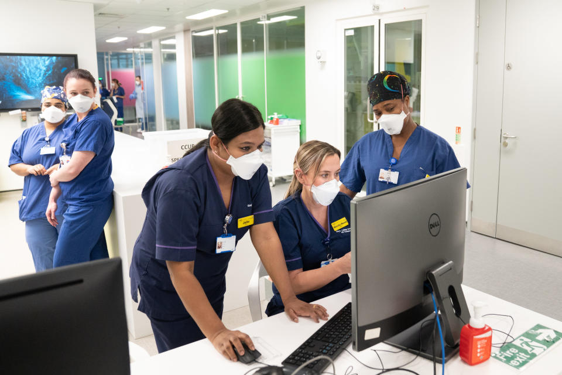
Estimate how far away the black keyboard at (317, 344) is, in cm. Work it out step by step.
Edge pixels: (283, 365), (351, 303)
Physical size ≈ 27.5 cm
Size in pixels = √((351 - 283)² + (365 - 303)²) = 92 px
Focal length ≈ 470 px
Depth = focal length × physical size / size in pixels = 470 × 27.5 / 92 = 140.5 cm
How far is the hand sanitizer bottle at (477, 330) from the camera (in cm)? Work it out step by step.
Edge pixels: (477, 302), (473, 365)
Physical size ≈ 17.8 cm
Size in pixels = √((477 - 473)² + (365 - 302)²) = 63 px
Depth = focal length × physical size / size in pixels = 470 × 17.8 / 63 = 132.8 cm
